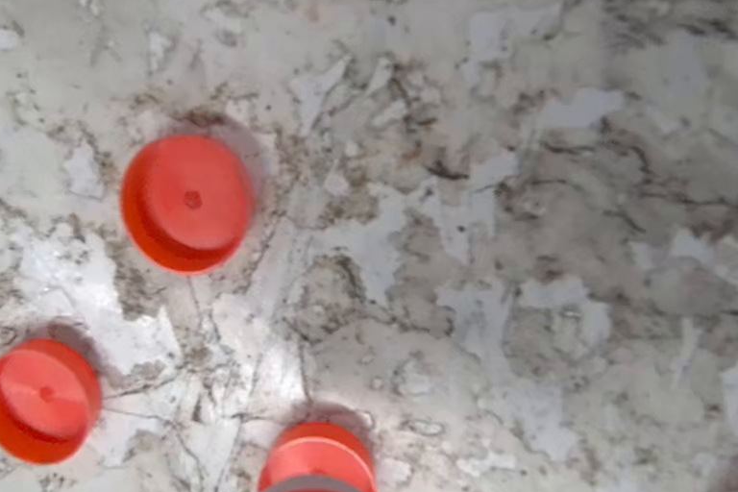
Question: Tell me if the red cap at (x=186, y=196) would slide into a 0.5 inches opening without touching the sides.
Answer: no

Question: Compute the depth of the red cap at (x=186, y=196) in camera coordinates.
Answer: 5 inches

